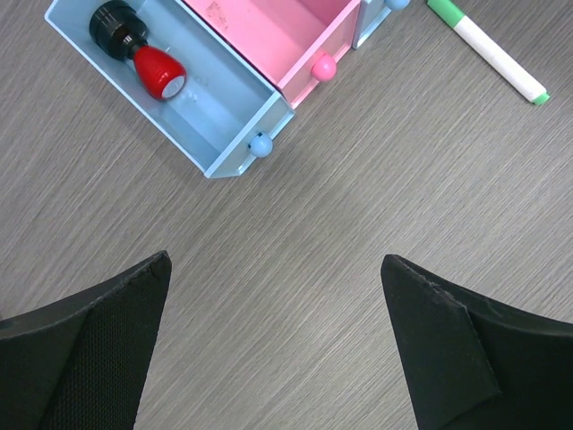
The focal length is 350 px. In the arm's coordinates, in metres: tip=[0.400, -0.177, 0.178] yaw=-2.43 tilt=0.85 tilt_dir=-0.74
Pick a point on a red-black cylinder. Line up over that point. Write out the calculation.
Red-black cylinder: pixel (139, 54)
Where the gripper would land: (305, 230)
Offset right in the picture ≈ -0.131 m
Offset up in the picture ≈ 0.143 m
Picture right, in the arm's axes = (cos(yaw), sin(yaw)) = (cos(-2.43), sin(-2.43)) = (-0.757, -0.653)
Picture up, in the arm's axes = (-sin(yaw), cos(yaw)) = (0.653, -0.757)
Move = offset right × picture right + offset up × picture up = -0.131 × (-0.757, -0.653) + 0.143 × (0.653, -0.757) = (0.193, -0.023) m
Target = tip + move = (0.400, -0.177) + (0.193, -0.023) = (0.593, -0.200) m
Distance to move = √(0.193² + (-0.023)²) = 0.194 m
Lined up before moving (within 0.02 m)? 0.194 ≥ 0.02, so no
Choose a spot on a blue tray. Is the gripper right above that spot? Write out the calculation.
Blue tray: pixel (216, 117)
Where the gripper would land: (305, 230)
Offset right in the picture ≈ -0.077 m
Offset up in the picture ≈ 0.098 m
Picture right, in the arm's axes = (cos(yaw), sin(yaw)) = (cos(-2.43), sin(-2.43)) = (-0.757, -0.653)
Picture up, in the arm's axes = (-sin(yaw), cos(yaw)) = (0.653, -0.757)
Move = offset right × picture right + offset up × picture up = -0.077 × (-0.757, -0.653) + 0.098 × (0.653, -0.757) = (0.122, -0.024) m
Target = tip + move = (0.400, -0.177) + (0.122, -0.024) = (0.522, -0.201) m
Distance to move = √(0.122² + (-0.024)²) = 0.124 m
Lined up (within 0.02 m)? 0.124 ≥ 0.02, so no
